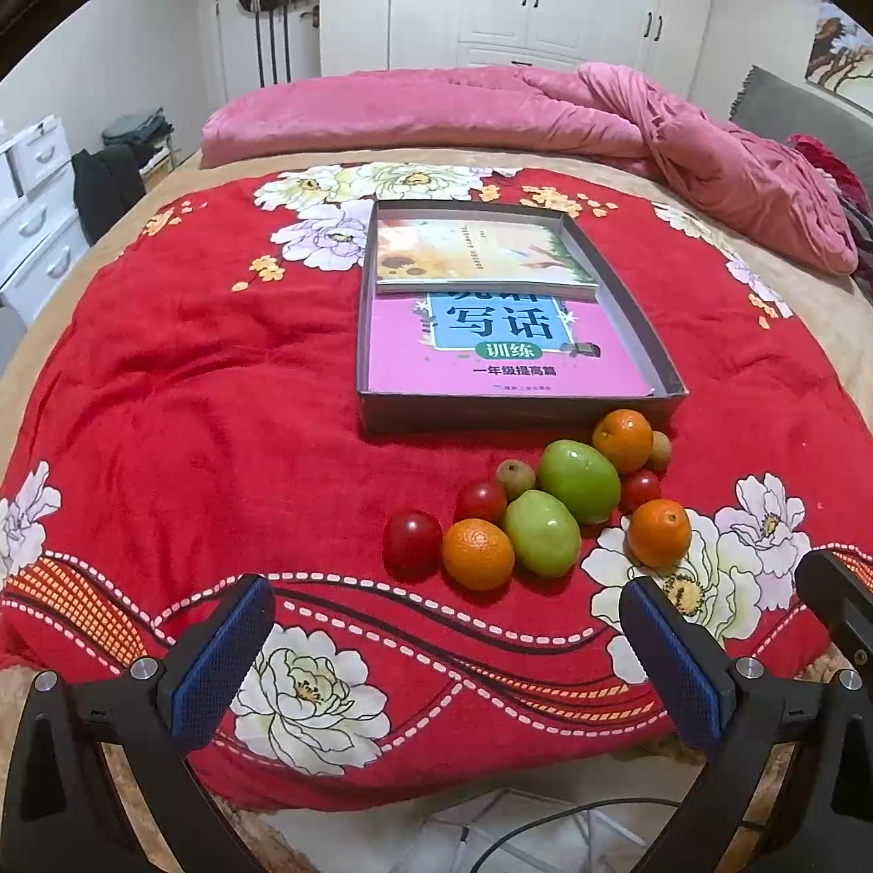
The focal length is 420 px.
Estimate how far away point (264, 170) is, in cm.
53.3
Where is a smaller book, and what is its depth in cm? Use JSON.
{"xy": [427, 256], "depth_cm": 35.8}
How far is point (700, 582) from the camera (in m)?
0.217
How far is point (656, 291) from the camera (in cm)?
37.6
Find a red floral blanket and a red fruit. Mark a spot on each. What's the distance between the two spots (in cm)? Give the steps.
Red floral blanket: at (189, 450), depth ≈ 23.4 cm
Red fruit: at (483, 501), depth ≈ 22.3 cm
Difference across the image ≈ 19.3 cm
Depth difference = 23.4 - 22.3 = 1.1 cm
Distance = sqrt(difference across the image^2 + depth difference^2) = sqrt(19.3^2 + 1.1^2) = 19.3 cm
